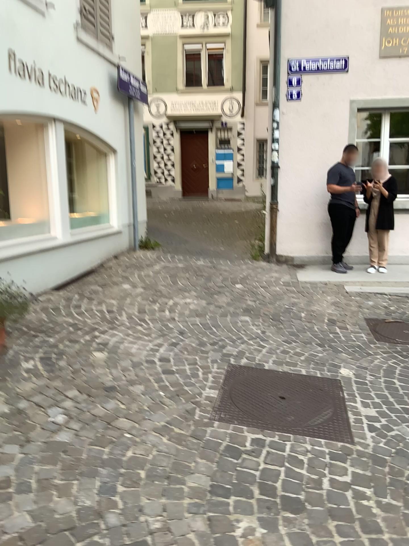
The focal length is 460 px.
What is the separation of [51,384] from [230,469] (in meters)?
1.34

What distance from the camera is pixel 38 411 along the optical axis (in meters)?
2.63

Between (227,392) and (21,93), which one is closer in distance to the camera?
(227,392)

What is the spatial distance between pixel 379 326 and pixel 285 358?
4.43ft

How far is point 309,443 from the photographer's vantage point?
2.50 metres

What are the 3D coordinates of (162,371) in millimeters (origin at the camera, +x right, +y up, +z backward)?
(-308, -705, -3227)

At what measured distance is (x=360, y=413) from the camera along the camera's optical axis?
2844 mm

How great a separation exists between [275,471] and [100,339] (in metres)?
1.93

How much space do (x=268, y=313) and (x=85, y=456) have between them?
267cm

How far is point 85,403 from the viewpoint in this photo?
2.75 m

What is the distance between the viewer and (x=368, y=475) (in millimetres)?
2295

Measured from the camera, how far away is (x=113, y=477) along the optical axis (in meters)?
2.13

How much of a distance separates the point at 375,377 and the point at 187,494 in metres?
1.87

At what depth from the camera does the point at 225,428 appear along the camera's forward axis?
2588mm

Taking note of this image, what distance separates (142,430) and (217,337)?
4.94 ft

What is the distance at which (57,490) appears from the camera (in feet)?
6.64

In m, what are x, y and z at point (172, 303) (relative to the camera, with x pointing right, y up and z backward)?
(-0.34, -0.33, -4.74)

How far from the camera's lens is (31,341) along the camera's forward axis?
3.58 meters

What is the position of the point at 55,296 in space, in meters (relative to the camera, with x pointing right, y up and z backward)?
(-1.57, -0.26, -4.77)
